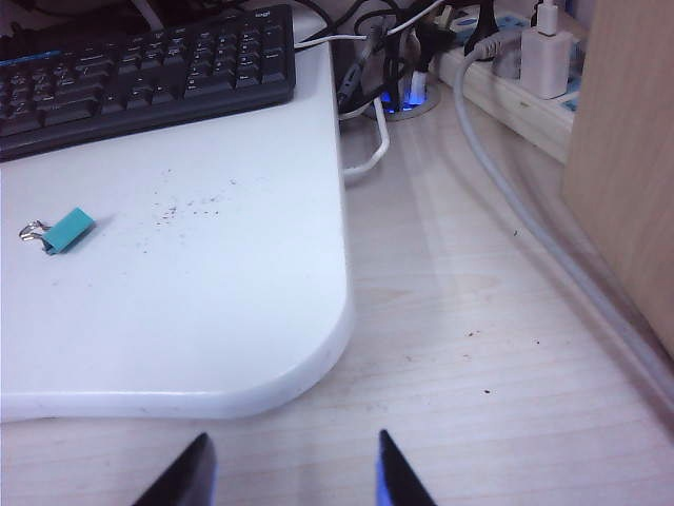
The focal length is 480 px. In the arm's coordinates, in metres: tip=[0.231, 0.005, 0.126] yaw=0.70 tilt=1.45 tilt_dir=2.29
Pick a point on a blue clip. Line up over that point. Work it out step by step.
Blue clip: pixel (59, 236)
Where the gripper would land: below the image
Offset right in the image ≈ -0.153 m
Offset up in the image ≈ 0.152 m
Image right, in the arm's axes = (cos(yaw), sin(yaw)) = (cos(0.70), sin(0.70)) = (0.765, 0.644)
Image up, in the arm's axes = (-sin(yaw), cos(yaw)) = (-0.644, 0.765)
Move = offset right * image right + offset up * image up = -0.153 * (0.765, 0.644) + 0.152 * (-0.644, 0.765) = (-0.215, 0.018) m
New position = tip + move = (0.231, 0.005) + (-0.215, 0.018) = (0.016, 0.023) m
Length of the move = sqrt((-0.215)^2 + 0.018^2) = 0.216 m
Already lined up (within 0.02 m)? 0.216 >= 0.02, so no
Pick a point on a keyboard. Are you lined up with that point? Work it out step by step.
Keyboard: pixel (95, 90)
Where the gripper would land: below the image
Offset right in the image ≈ -0.192 m
Offset up in the image ≈ 0.312 m
Image right, in the arm's axes = (cos(yaw), sin(yaw)) = (cos(0.70), sin(0.70)) = (0.765, 0.644)
Image up, in the arm's axes = (-sin(yaw), cos(yaw)) = (-0.644, 0.765)
Move = offset right * image right + offset up * image up = -0.192 * (0.765, 0.644) + 0.312 * (-0.644, 0.765) = (-0.348, 0.115) m
New position = tip + move = (0.231, 0.005) + (-0.348, 0.115) = (-0.117, 0.120) m
Length of the move = sqrt((-0.348)^2 + 0.115^2) = 0.367 m
Lined up (within 0.02 m)? 0.367 >= 0.02, so no
